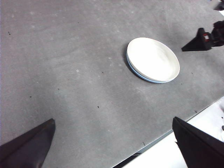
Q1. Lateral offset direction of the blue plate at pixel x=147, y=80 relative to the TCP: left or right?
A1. Pretty sure it's right.

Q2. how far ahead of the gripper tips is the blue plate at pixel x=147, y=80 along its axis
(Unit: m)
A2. 0.390 m more.

